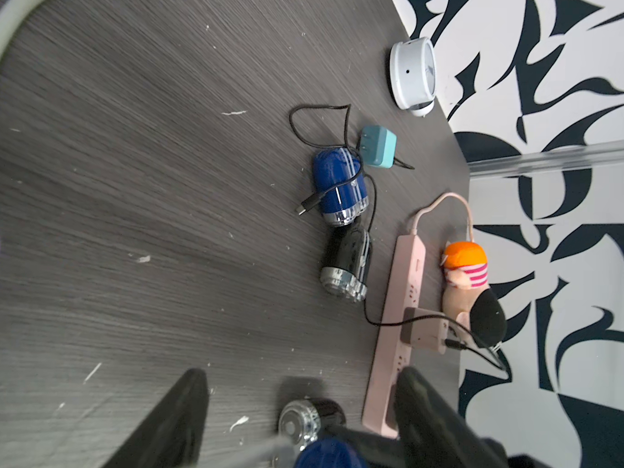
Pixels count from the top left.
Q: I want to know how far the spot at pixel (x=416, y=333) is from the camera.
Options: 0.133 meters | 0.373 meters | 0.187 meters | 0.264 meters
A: 0.373 meters
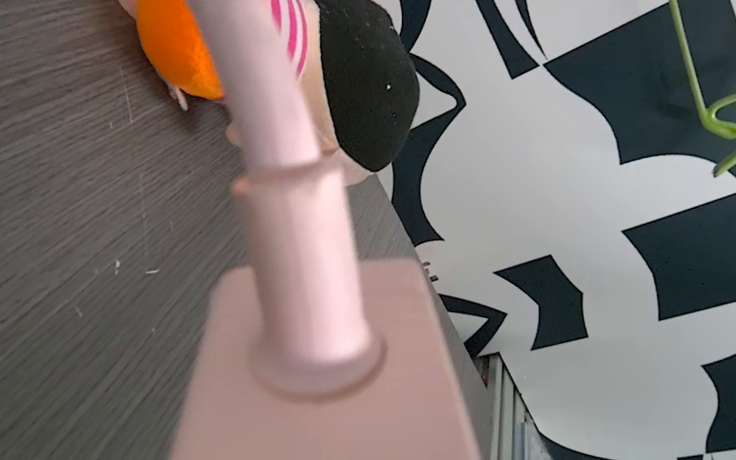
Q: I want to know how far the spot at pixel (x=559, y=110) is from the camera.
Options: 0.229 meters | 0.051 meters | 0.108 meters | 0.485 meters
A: 0.485 meters
